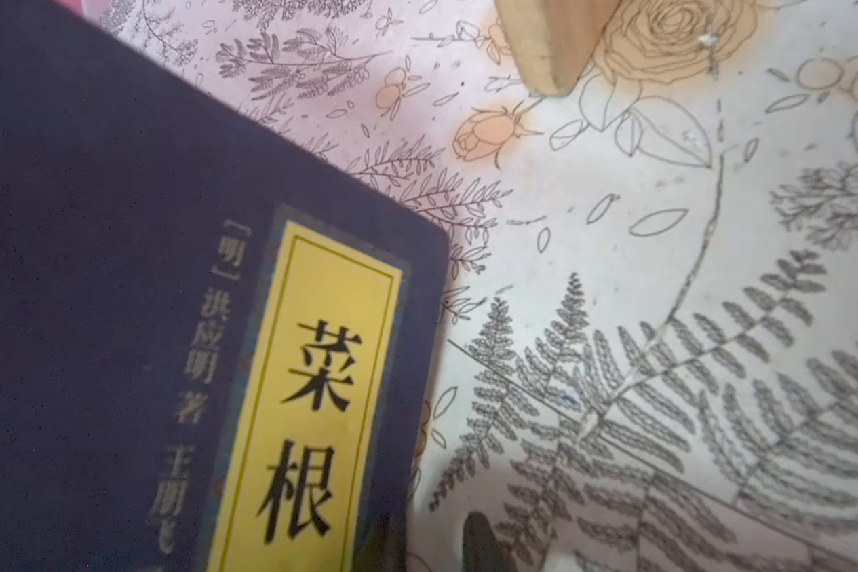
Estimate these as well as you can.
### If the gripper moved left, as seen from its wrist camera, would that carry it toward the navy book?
yes

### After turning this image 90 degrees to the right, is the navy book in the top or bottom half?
top

